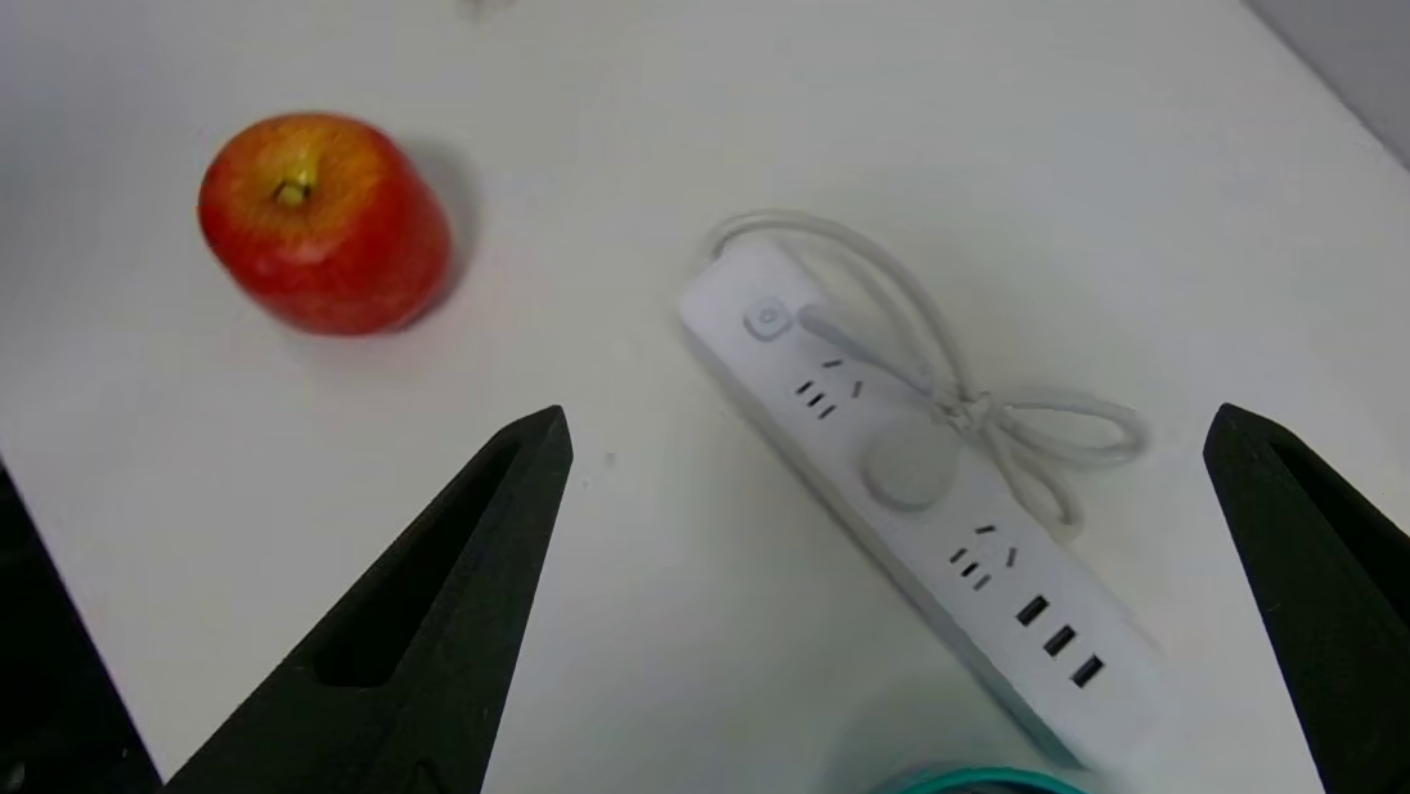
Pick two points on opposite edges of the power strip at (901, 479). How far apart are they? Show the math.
Actual size ≈ 23.7 cm
Edges: (708, 267), (1138, 739)
Size in pixels = √((1138 − 708)² + (739 − 267)²) = 639 px
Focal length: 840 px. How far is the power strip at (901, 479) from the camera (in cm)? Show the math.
Distance = focal length × actual size / size in pixels = 840 × 23.7 / 639 = 31.2 cm
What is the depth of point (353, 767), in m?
0.07
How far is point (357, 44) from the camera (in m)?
0.39
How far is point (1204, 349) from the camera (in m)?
0.37
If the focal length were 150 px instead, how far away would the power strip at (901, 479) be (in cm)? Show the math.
Distance = focal length × actual size / size in pixels = 150 × 23.7 / 639 = 5.6 cm
